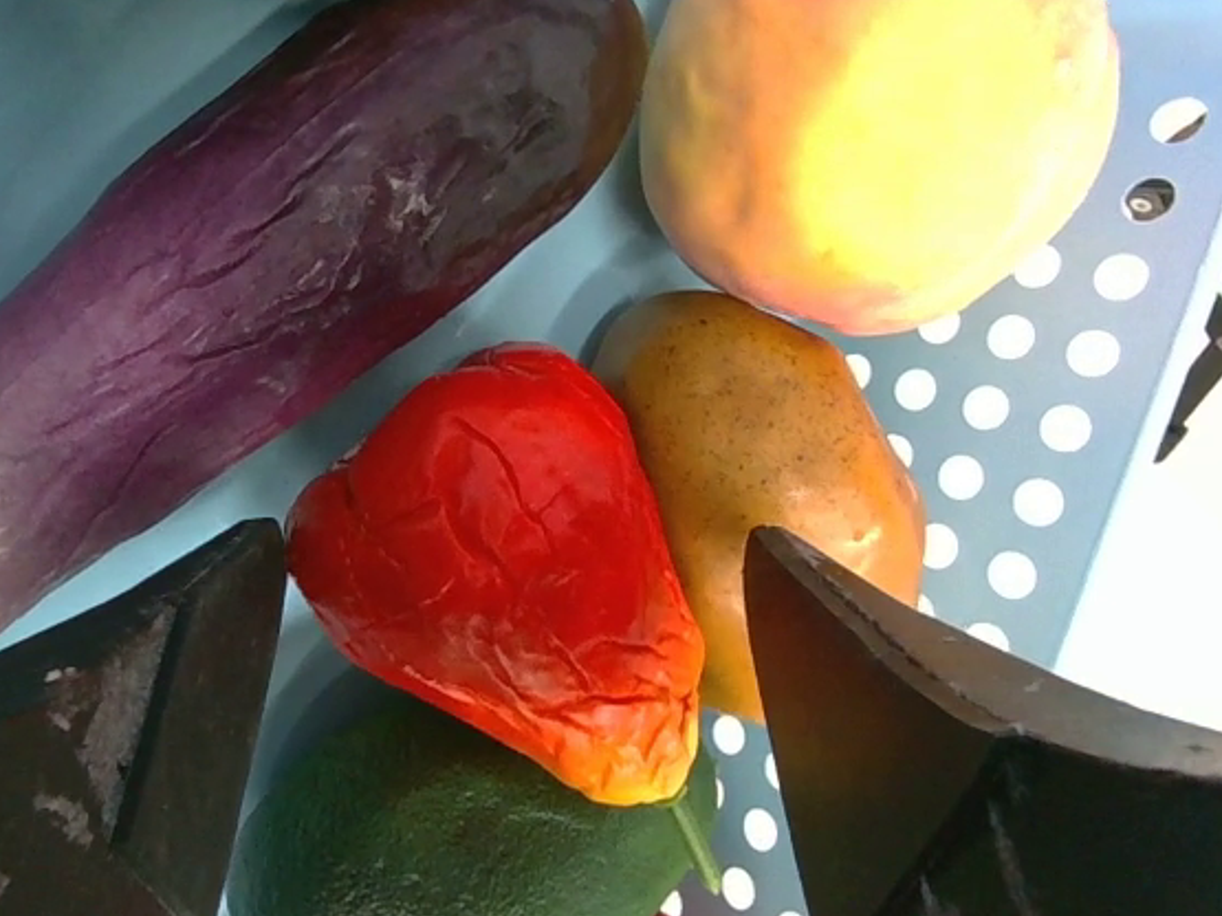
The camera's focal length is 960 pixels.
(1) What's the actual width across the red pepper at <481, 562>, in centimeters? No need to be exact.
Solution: 4 centimeters
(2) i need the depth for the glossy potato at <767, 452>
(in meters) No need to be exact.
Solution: 0.16 meters
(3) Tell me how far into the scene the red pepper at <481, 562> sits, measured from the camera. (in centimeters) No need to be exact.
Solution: 13 centimeters
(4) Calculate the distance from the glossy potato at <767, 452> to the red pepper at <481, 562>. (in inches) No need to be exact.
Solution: 2 inches
